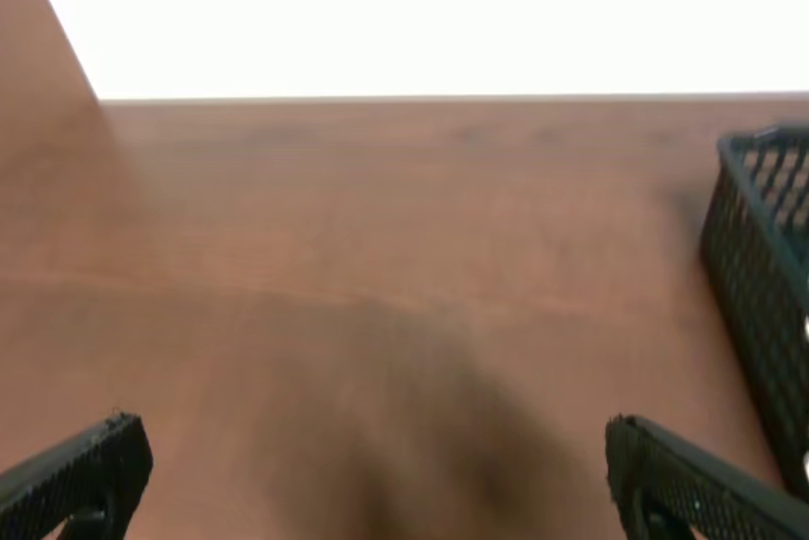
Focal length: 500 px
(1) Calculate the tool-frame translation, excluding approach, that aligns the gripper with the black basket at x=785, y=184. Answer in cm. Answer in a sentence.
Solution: The in-plane displacement from the gripper axis to the black basket at x=785, y=184 amounts to 29.4 cm right and 2.8 cm down.
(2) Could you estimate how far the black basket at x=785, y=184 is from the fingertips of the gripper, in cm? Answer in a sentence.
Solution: The black basket at x=785, y=184 lies roughly 39.9 cm from the fingertips.
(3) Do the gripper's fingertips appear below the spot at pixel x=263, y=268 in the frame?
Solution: Yes.
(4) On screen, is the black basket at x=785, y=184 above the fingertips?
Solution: Yes.
